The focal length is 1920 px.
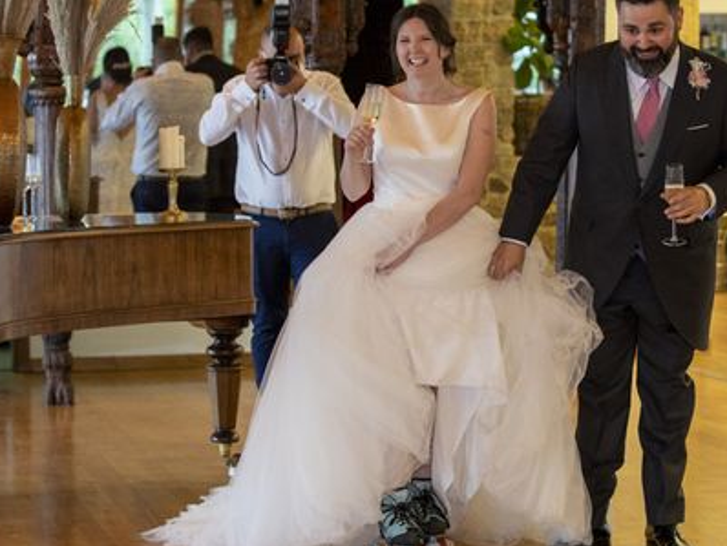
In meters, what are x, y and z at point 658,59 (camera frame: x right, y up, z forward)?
(0.78, 0.57, 5.07)

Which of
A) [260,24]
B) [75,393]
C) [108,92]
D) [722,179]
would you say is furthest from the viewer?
[260,24]

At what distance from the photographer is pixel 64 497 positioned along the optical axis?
635 centimetres

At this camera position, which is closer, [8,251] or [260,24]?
[8,251]

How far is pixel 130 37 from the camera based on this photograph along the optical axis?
18693 millimetres

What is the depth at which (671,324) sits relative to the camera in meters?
5.07

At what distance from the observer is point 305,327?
529cm

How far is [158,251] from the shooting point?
593 cm

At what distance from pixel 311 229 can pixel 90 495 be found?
1.24 m

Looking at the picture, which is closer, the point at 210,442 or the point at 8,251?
the point at 8,251

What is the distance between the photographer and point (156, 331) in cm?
977

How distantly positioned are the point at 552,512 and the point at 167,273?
59.1 inches

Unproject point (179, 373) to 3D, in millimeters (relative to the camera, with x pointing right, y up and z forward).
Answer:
(-914, -501, 9567)

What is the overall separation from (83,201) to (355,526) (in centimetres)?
183

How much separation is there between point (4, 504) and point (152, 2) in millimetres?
13159

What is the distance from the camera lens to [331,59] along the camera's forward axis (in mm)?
8736

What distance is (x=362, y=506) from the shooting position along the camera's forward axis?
516 centimetres

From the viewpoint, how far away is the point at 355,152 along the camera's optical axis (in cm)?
534

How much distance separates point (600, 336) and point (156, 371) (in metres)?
4.85

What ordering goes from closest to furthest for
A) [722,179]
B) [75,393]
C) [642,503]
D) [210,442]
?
[722,179]
[642,503]
[210,442]
[75,393]

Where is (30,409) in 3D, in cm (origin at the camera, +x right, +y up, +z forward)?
(-145, -60, 837)

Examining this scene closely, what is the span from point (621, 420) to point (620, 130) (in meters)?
0.81

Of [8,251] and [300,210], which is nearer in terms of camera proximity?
[8,251]
